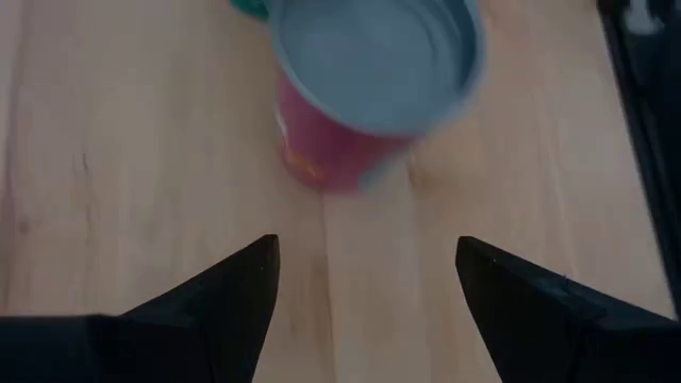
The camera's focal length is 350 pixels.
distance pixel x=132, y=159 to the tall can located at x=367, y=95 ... 0.123m
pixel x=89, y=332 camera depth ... 0.036m
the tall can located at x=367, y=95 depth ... 0.109m
